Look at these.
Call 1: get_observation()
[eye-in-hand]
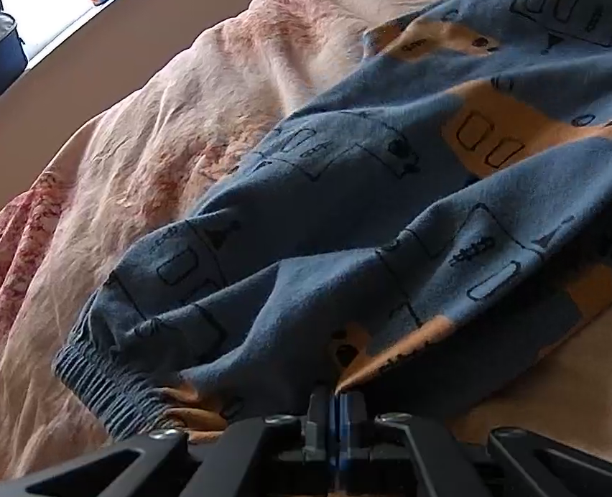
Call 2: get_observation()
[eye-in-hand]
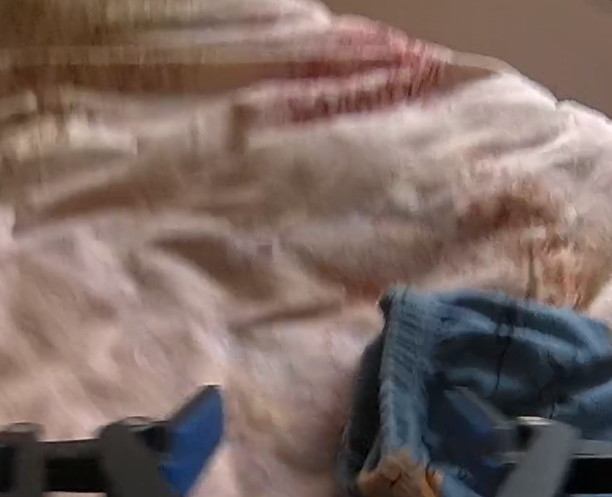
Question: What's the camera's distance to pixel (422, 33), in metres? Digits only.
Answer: 1.498

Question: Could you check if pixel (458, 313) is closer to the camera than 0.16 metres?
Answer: no

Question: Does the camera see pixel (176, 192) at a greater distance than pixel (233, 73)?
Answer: no

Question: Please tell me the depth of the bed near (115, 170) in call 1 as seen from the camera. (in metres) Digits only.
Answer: 0.357

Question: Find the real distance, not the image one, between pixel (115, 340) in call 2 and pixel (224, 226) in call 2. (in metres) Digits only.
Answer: 0.080

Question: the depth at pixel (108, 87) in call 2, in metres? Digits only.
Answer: 0.308

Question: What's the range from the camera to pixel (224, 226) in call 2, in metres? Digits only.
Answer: 0.258

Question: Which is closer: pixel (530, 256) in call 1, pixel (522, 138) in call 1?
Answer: pixel (530, 256) in call 1

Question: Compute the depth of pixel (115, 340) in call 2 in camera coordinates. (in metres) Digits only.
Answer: 0.206

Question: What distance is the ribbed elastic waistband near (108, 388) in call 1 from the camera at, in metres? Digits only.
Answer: 0.184

